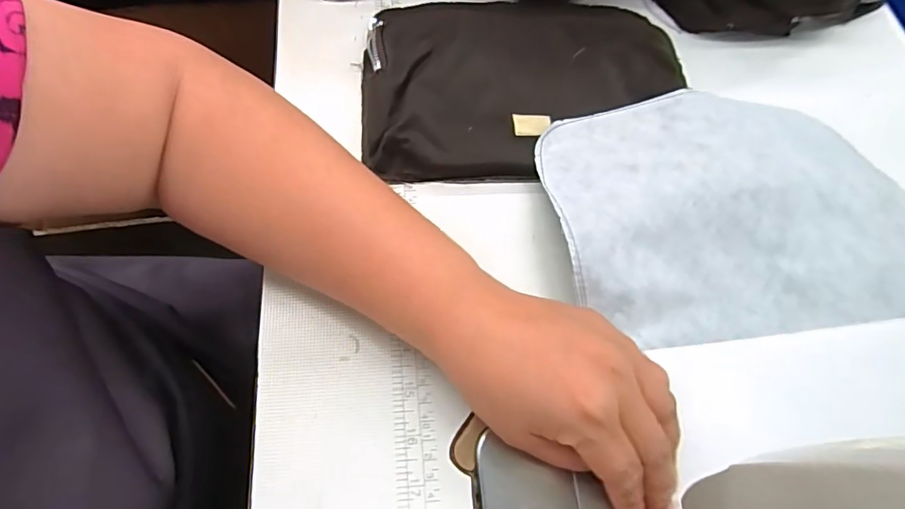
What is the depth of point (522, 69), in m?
0.367
